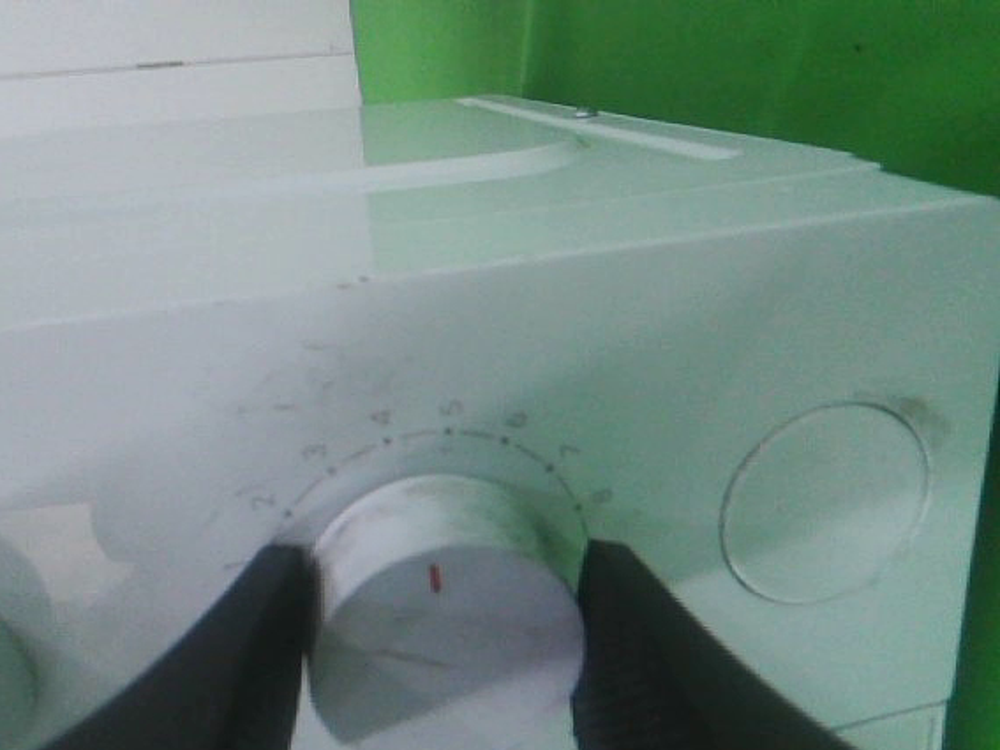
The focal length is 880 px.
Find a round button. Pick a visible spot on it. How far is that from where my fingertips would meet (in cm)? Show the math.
Where the fingertips would meet: pixel (437, 621), depth ≈ 12.0 cm
Round button: pixel (826, 502), depth ≈ 12.6 cm
Forward = object depth − fingertip depth = 12.6 − 12.0 = 0.6 cm
Right of the fingertips ≈ 5.5 cm
Down from the fingertips ≈ -1.6 cm
Total distance = √(forward² + right² + down²) = √(0.6² + 5.5² + (-1.6)²) = 5.8 cm
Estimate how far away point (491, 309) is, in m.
0.110
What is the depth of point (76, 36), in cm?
69.2
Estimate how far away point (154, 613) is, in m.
0.118
